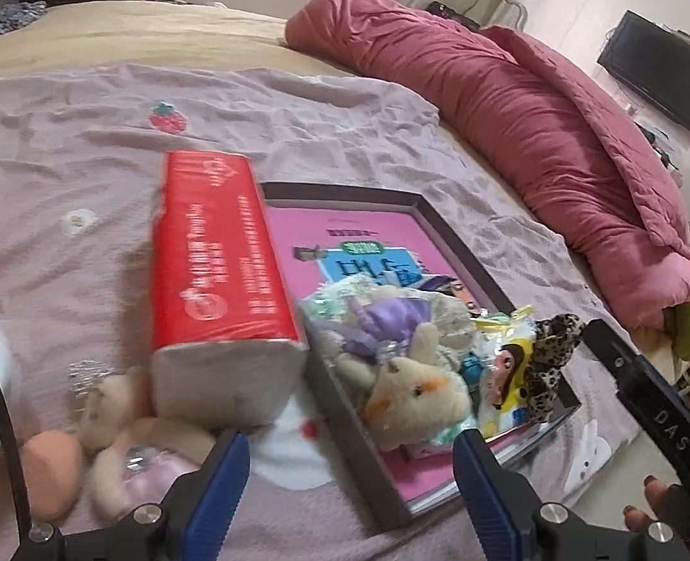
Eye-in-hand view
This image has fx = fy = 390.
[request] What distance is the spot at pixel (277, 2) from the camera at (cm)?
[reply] That's 232.7cm.
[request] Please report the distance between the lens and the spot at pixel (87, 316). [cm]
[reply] I'd estimate 22.8cm.
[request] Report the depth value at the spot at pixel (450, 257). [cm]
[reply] Maybe 42.9cm.
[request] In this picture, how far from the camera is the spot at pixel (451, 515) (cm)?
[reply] It's about 21.6cm away.
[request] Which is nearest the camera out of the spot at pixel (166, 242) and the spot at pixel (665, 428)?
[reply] It looks like the spot at pixel (665, 428) is nearer.
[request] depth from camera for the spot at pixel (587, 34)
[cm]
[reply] Around 193.2cm.
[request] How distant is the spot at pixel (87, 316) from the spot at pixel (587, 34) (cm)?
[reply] I'd say 306.5cm.
